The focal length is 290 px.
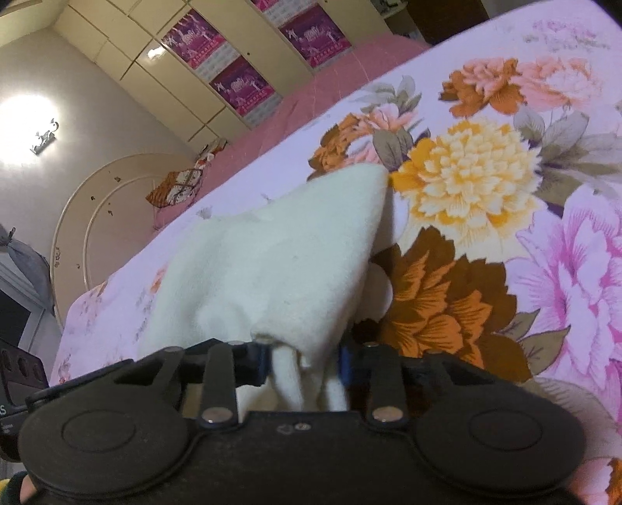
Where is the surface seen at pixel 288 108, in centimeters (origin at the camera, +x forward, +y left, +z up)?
(144.8, 9.4, 87.3)

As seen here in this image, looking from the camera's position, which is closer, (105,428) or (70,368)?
(105,428)

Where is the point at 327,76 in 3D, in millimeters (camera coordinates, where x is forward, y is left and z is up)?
(1402, -128, 1081)

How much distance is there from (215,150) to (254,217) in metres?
2.453

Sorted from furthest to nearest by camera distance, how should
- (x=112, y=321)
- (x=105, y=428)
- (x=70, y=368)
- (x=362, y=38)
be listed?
(x=362, y=38)
(x=70, y=368)
(x=112, y=321)
(x=105, y=428)

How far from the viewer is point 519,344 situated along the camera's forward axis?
0.315 feet

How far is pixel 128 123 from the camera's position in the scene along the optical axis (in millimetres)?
1890

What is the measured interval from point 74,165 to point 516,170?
2187 millimetres

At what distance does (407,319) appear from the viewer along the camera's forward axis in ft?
0.465

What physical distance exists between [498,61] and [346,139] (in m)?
0.192

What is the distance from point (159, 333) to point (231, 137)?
263.4 cm

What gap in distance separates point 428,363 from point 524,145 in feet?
0.528

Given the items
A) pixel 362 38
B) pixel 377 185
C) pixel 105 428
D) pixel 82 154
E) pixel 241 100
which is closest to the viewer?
pixel 105 428

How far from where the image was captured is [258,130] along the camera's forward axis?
5.458 ft

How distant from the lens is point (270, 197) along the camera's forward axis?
31.6 cm

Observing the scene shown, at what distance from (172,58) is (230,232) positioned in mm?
2566

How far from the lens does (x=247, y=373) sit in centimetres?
9.8

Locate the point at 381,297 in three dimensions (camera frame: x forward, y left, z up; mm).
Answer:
(160, -43, -18)

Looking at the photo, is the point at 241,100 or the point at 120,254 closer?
the point at 120,254

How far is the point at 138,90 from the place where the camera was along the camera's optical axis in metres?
1.950

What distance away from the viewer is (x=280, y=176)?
332 millimetres

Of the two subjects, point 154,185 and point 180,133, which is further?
point 180,133

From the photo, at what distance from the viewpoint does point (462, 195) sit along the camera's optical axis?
0.156 meters
